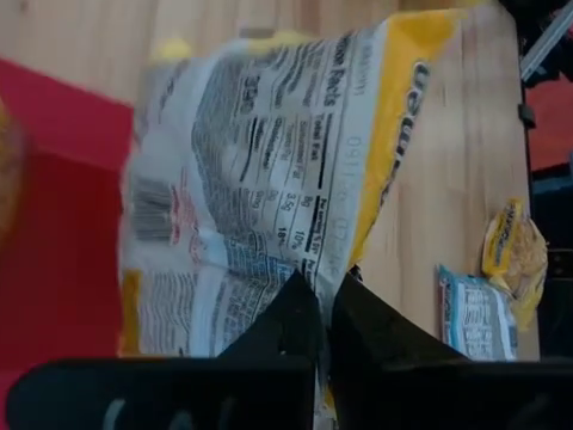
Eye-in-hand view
the yellow-edged packet at column 262, row 190 depth value ... 3.8 inches.
camera-to-pixel column 43, row 65 distance ... 7.6 inches.
depth margin pixel column 521, row 34 over pixel column 299, row 194 ... 22.2 inches.
line length the yellow-edged packet at column 262, row 190 to pixel column 364, row 122 ... 1.2 inches.
deeper object, pixel column 202, row 25 vs pixel column 90, row 61 ... Pixel column 202, row 25.
pixel column 467, row 87 z distance from camera ... 19.9 inches.
